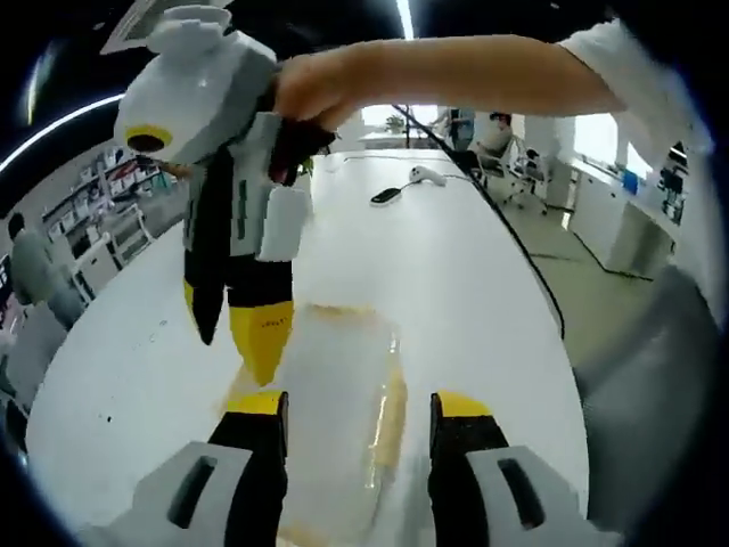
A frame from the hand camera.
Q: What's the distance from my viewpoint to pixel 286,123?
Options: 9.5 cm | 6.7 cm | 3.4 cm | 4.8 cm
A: 9.5 cm
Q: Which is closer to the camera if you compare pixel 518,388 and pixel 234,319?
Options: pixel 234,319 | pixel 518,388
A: pixel 234,319
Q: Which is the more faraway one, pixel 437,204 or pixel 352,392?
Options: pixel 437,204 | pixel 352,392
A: pixel 437,204
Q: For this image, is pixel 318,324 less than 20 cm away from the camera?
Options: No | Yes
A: No
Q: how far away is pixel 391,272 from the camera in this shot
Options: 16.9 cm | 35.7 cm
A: 35.7 cm
